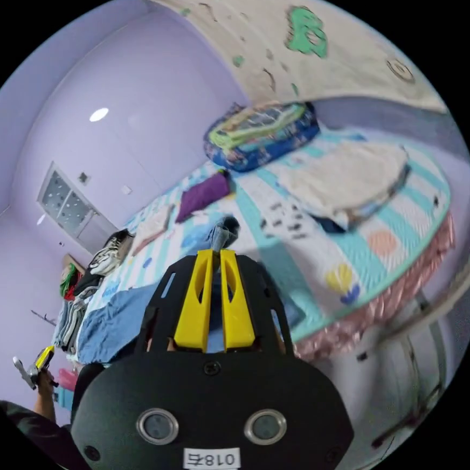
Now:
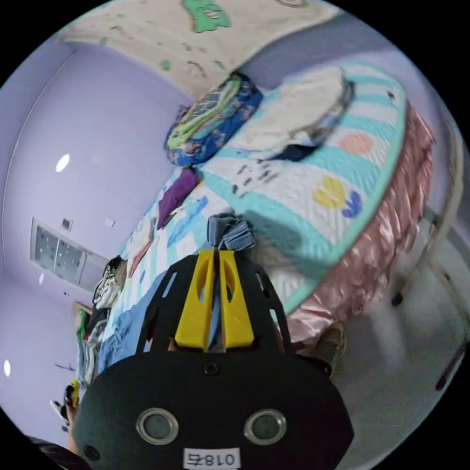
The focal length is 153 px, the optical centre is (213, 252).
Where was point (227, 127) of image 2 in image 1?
[274, 149]
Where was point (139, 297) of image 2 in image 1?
[140, 283]
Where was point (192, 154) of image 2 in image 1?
[232, 164]
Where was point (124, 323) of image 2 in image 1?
[119, 302]
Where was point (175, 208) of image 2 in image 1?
[198, 209]
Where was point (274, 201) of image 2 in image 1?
[295, 263]
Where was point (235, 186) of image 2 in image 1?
[264, 221]
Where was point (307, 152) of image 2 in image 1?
[339, 231]
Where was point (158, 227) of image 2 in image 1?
[176, 221]
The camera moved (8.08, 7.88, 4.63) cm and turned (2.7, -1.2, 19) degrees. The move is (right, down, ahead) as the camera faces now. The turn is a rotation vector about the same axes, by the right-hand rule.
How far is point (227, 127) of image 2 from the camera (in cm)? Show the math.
Match in image 1: (274, 149)
Lens distortion: too large to triangulate
Depth by eye: about 72.2 cm
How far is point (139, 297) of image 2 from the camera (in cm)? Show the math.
Match in image 1: (140, 283)
Lens distortion: too large to triangulate
Depth by eye: about 69.4 cm
